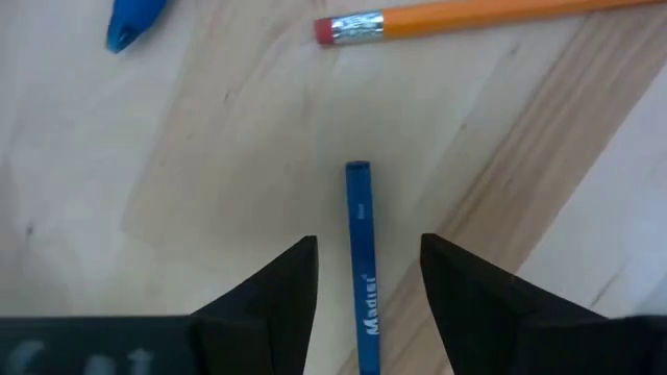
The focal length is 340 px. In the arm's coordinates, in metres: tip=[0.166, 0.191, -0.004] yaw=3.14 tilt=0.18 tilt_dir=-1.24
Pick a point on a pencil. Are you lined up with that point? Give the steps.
Pencil: at (470, 16)
Where the gripper would land: (367, 246)
Gap right in the image ≈ 0.028 m
Gap up in the image ≈ 0.070 m
Image right, in the arm's axes = (cos(yaw), sin(yaw)) = (cos(3.14), sin(3.14)) = (-1.000, 0.002)
Image up, in the arm's axes = (-sin(yaw), cos(yaw)) = (-0.002, -1.000)
Move = gap right * image right + gap up * image up = 0.028 * (-1.000, 0.002) + 0.070 * (-0.002, -1.000) = (-0.028, -0.070) m
Target = tip + move = (0.166, 0.191) + (-0.028, -0.070) = (0.138, 0.121) m
Length of the move = sqrt((-0.028)^2 + (-0.070)^2) = 0.075 m
Lined up (within 0.02 m)? 0.075 >= 0.02, so no
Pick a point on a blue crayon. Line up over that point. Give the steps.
Blue crayon: at (359, 259)
Where the gripper would land: (367, 246)
Gap right in the image ≈ -0.003 m
Gap up in the image ≈ -0.005 m
Image right, in the arm's axes = (cos(yaw), sin(yaw)) = (cos(3.14), sin(3.14)) = (-1.000, 0.002)
Image up, in the arm's axes = (-sin(yaw), cos(yaw)) = (-0.002, -1.000)
Move = gap right * image right + gap up * image up = -0.003 * (-1.000, 0.002) + (-0.005) * (-0.002, -1.000) = (0.003, 0.005) m
Target = tip + move = (0.166, 0.191) + (0.003, 0.005) = (0.169, 0.196) m
Length of the move = sqrt(0.003^2 + 0.005^2) = 0.006 m
Lined up to begin with (within 0.02 m)? 0.006 < 0.02, so yes
